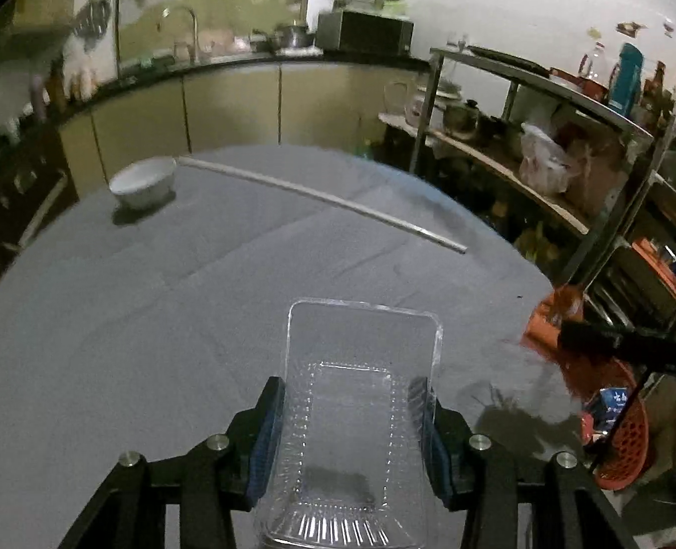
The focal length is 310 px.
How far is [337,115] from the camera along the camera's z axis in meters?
1.39

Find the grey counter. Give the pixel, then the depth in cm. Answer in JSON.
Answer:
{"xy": [146, 313], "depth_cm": 27.7}

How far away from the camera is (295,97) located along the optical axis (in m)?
1.24

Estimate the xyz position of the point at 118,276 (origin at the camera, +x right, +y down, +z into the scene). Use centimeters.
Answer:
(-27.5, -0.5, 31.3)

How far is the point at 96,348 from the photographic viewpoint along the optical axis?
9.34 inches

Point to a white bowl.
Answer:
(142, 183)

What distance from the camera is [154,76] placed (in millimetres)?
894

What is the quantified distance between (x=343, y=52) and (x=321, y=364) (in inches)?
65.58

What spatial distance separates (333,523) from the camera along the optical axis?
0.10 metres

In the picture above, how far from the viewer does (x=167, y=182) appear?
401 millimetres

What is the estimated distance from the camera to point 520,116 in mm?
991

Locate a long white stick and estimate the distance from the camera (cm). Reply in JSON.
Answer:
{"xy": [321, 196], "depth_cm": 45.1}

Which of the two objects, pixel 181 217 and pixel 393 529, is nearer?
pixel 393 529

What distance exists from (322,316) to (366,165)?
1.576 ft

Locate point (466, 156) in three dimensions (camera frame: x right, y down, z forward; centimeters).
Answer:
(37.6, -36.1, 80.8)

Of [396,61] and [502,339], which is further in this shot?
[396,61]

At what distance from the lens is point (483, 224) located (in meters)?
0.44

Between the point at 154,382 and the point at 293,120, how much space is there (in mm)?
1373

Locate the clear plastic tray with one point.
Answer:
(361,408)

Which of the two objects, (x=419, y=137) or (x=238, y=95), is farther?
(x=238, y=95)

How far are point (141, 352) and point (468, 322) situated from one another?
1.091 ft
